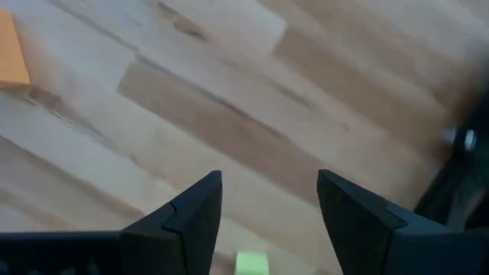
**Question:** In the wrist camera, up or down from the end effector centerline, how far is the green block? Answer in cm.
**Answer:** Just 13.7 cm down.

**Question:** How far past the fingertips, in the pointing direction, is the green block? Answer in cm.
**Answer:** About 8.5 cm.

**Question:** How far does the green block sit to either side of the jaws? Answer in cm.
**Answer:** Roughly 0.8 cm left for the green block.

